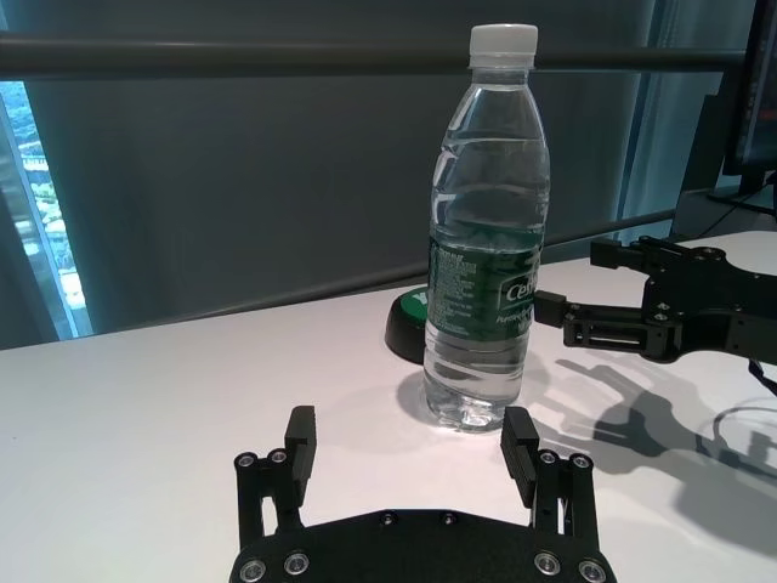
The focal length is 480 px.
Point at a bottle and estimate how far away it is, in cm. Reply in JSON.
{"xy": [492, 173], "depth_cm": 22.0}
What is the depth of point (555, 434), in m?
0.284
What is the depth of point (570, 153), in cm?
113.5
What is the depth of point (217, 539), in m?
0.221
